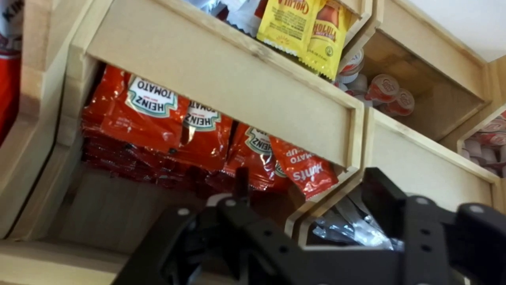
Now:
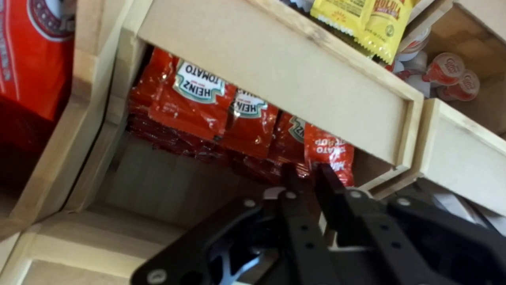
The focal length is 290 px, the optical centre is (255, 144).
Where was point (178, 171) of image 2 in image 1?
[138, 199]
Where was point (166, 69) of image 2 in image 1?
[118, 87]
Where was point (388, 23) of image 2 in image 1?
[327, 44]
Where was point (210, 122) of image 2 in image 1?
[165, 136]
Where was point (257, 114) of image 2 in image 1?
[212, 127]
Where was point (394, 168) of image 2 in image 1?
[345, 170]
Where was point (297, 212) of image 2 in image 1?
on the gripper
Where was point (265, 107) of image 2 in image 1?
[218, 119]
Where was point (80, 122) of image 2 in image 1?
[27, 139]
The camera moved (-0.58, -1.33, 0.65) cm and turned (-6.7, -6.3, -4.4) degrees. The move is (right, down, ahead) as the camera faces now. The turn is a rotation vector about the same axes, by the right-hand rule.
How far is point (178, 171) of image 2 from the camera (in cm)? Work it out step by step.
In image 1: (138, 199)
Lens distortion: small
Without the rotation = (138, 199) rotated by (6.7, 6.3, 4.4) degrees = (173, 156)
Parallax in y = 156 - 171 = -15 px
Pixels from centre = 156 - 144 = 12 px
Depth = (focal length * move down - pixels from centre * move ahead) / parallax = (290 * (-1.33) - 12 * 0.65) / (-15) = (-385.7 - 7.8) / (-15) = -393.5 / (-15) = 26.2 cm
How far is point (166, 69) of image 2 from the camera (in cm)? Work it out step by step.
In image 1: (118, 87)
Lens distortion: small
Without the rotation = (118, 87) rotated by (6.7, 6.3, 4.4) degrees = (158, 45)
Parallax in y = 45 - 69 = -24 px
Pixels from centre = 45 - 144 = -99 px
Depth = (focal length * move down - pixels from centre * move ahead) / parallax = (290 * (-1.33) - (-99) * 0.65) / (-24) = (-385.7 - (-64.35)) / (-24) = -321.35 / (-24) = 13.4 cm
